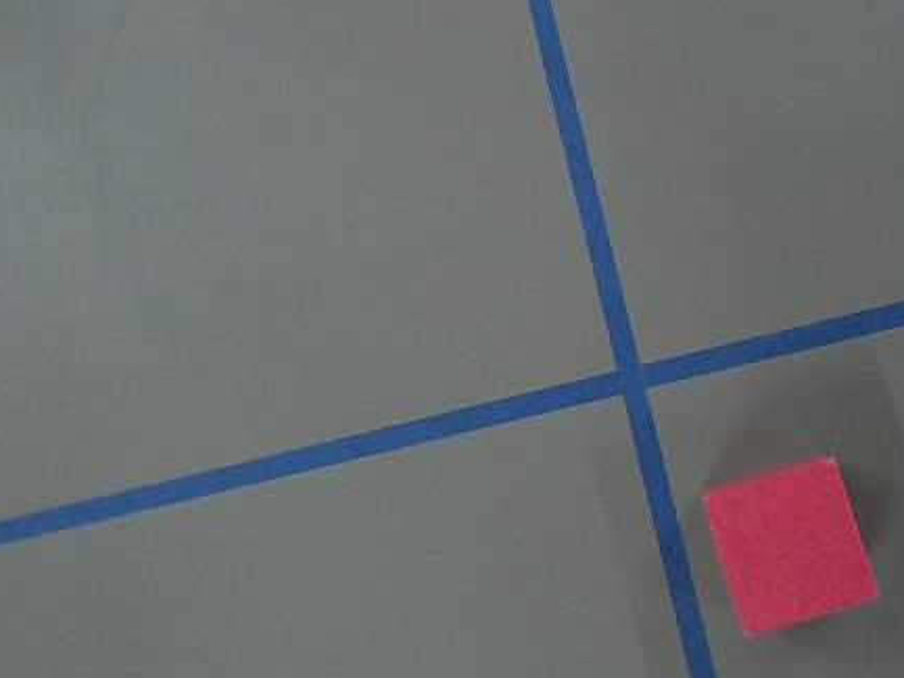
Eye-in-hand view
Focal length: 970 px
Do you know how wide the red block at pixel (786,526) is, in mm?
I'd say 48 millimeters.
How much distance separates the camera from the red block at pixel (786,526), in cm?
It's roughly 34.0 centimeters from the lens.
